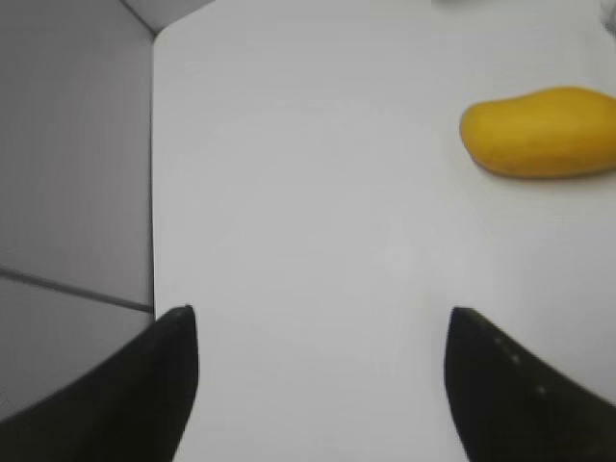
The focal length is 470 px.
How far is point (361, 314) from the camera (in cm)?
38.0
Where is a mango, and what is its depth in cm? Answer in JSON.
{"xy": [541, 131], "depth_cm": 31.9}
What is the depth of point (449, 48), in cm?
42.8
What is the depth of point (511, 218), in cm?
35.3
